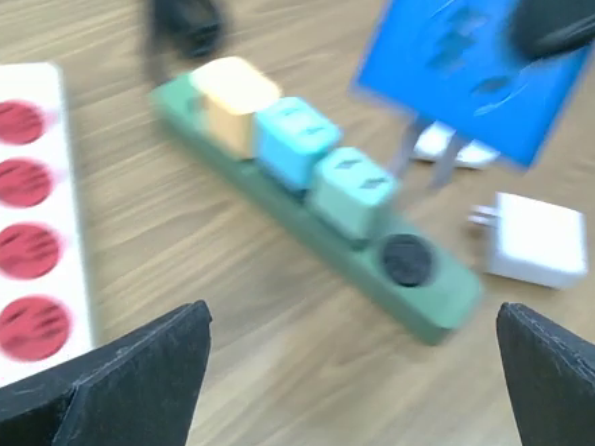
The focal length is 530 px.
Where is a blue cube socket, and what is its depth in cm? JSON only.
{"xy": [294, 136], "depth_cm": 28.5}
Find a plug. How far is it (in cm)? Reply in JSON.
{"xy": [537, 240], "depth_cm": 35.1}
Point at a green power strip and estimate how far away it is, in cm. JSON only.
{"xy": [435, 307], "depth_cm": 31.2}
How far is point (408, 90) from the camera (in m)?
0.15
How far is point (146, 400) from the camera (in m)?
0.11
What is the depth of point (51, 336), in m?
0.26
